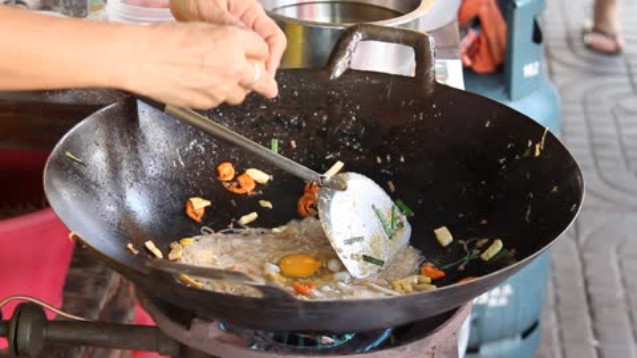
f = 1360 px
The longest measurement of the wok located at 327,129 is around 0.53 m.
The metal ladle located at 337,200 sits 1.32 m from the camera.
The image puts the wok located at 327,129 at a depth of 1.42 m.
